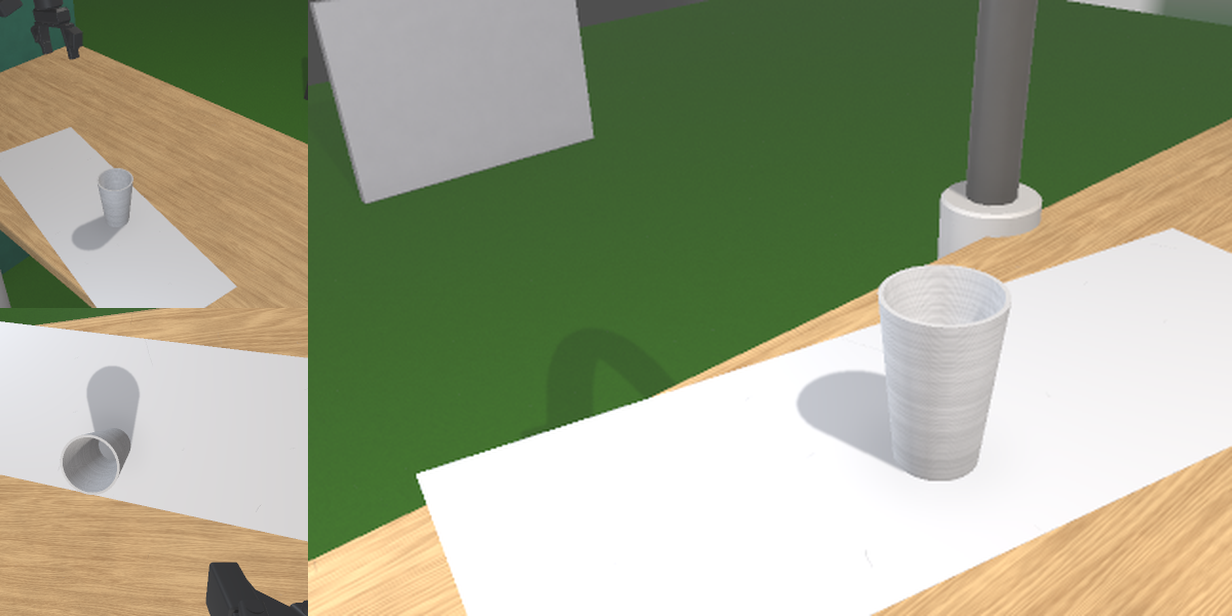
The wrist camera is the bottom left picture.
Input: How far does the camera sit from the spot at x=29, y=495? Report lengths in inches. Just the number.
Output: 20.2
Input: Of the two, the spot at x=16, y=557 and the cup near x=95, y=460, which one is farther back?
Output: spot at x=16, y=557
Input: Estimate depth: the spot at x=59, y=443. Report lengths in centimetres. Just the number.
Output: 48.1
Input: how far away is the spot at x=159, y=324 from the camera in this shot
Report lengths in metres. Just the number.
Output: 0.418
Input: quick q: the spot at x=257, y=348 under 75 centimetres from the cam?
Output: yes
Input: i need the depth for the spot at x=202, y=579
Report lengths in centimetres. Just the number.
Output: 50.8
